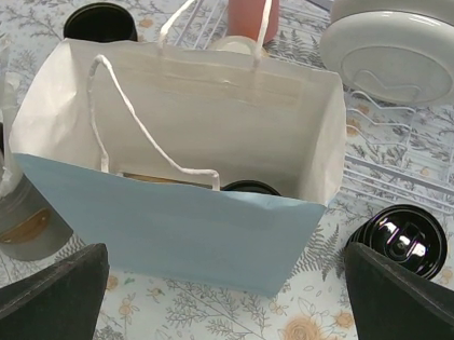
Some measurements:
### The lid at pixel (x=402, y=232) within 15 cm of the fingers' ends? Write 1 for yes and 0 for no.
0

